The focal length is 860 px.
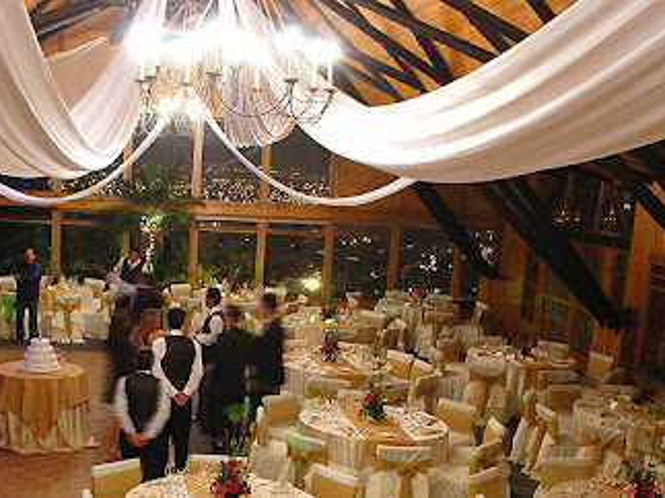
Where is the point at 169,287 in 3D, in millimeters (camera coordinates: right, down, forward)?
(-2584, 606, 13515)

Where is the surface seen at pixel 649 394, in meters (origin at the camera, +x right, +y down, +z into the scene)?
(2.78, 1.29, 8.08)

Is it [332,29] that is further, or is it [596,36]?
[332,29]

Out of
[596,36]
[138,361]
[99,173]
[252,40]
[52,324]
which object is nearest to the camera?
[596,36]

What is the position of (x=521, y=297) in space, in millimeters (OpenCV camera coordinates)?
(2926, 757, 13996)

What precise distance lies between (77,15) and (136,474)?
4.75m

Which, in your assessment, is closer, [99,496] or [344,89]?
[99,496]

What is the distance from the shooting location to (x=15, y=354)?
10918mm

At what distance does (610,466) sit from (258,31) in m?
4.86

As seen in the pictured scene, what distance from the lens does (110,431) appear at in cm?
827

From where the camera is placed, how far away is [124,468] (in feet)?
17.5

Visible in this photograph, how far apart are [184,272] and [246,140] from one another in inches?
265

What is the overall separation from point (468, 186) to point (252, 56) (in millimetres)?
10411

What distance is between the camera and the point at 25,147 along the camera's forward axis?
11.2ft

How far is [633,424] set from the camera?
7.71 metres

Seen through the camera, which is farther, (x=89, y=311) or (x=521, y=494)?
(x=89, y=311)

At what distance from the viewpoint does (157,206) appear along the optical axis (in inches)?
540

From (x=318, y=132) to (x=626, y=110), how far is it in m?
2.92

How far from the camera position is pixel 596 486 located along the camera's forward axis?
6.11 meters

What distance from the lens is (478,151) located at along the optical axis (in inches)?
115

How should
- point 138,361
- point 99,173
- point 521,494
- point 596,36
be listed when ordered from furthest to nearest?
1. point 99,173
2. point 521,494
3. point 138,361
4. point 596,36

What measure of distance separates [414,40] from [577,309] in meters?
6.08

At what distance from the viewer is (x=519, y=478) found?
820 centimetres
